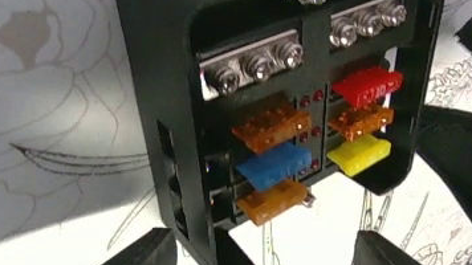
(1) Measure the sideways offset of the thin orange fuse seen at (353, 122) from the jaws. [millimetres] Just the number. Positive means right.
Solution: 31
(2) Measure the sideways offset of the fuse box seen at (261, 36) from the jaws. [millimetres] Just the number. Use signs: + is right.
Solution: 4
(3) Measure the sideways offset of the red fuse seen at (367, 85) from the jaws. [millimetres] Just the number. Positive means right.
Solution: 34
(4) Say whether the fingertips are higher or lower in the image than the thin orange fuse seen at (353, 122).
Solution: lower
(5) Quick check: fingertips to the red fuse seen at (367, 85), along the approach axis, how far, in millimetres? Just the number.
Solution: 34
